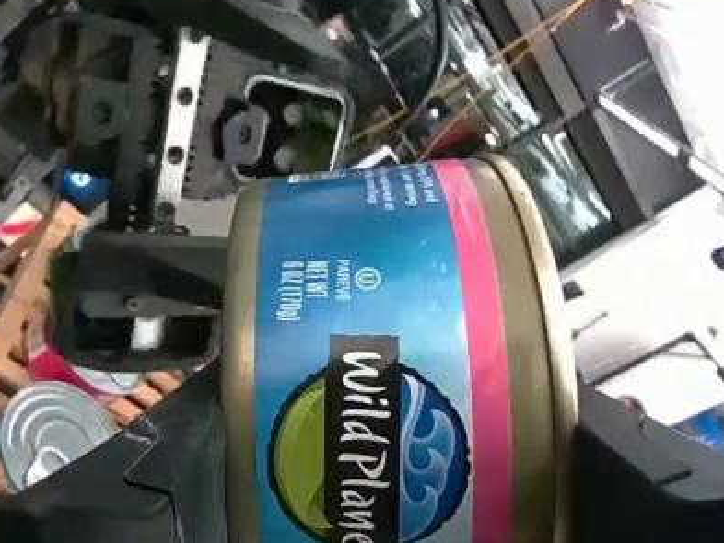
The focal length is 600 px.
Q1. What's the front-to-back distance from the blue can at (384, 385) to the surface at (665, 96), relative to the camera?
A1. around 464.0 centimeters

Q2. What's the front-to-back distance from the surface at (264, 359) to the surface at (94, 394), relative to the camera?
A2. around 31.5 centimeters

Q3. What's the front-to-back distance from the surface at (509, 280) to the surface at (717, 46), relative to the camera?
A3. around 384.7 centimeters

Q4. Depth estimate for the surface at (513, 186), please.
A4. around 9.2 centimeters

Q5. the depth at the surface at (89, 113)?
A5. around 19.1 centimeters

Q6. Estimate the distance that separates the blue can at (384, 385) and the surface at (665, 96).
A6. around 536.7 centimeters

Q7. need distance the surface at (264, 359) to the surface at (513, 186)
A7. around 4.5 centimeters

